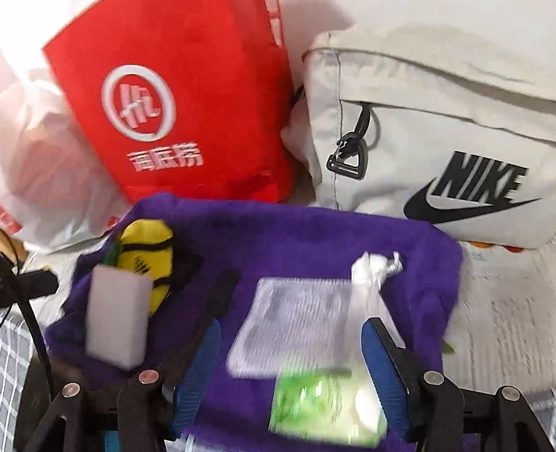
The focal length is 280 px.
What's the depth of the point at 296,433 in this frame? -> roughly 145 mm
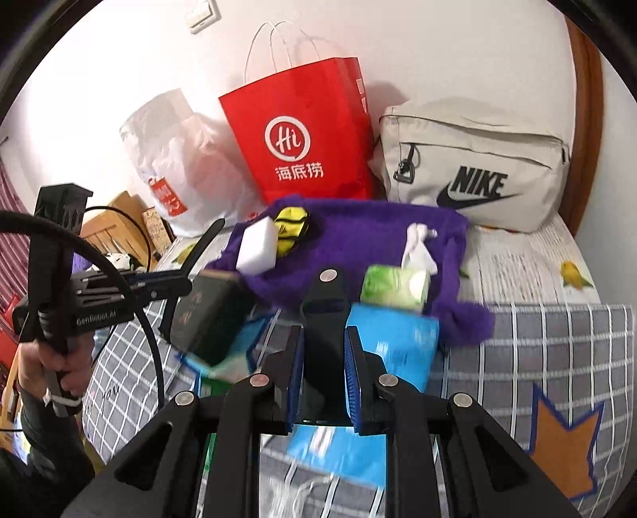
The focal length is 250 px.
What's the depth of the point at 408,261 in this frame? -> roughly 320 mm
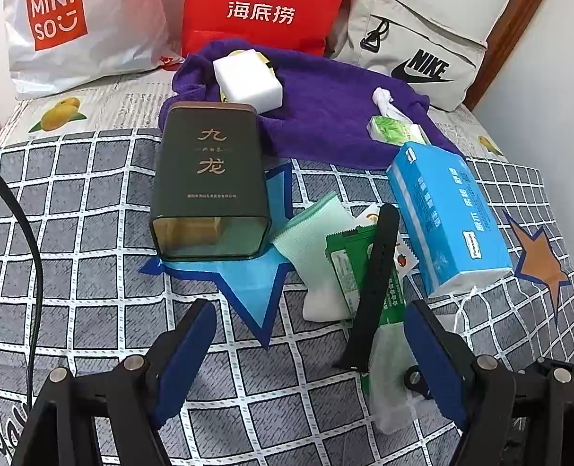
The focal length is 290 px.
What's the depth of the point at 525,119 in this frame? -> roughly 517 mm
